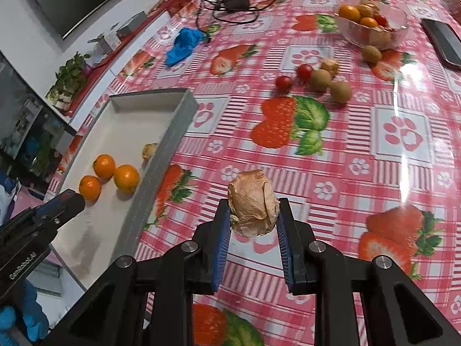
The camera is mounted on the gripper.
Q: From where this photo was taken, how far away is the worktop at (408, 176)? Use a full sentence.
A: The worktop at (408, 176) sits 16.8 centimetres from the camera.
Q: the depth at the papery husked fruit at (253, 208)? Use a full sentence.
A: From the look of it, the papery husked fruit at (253, 208) is 10.8 centimetres from the camera.
Q: Distance between the papery husked fruit at (253, 208) and the worktop at (408, 176) please
Use a full sentence.
A: The distance from the papery husked fruit at (253, 208) to the worktop at (408, 176) is 15.8 centimetres.
Q: How wide should I open the fingers to get around the papery husked fruit at (253, 208)? Use a full sentence.
A: The width across the papery husked fruit at (253, 208) works out to 2.6 centimetres.
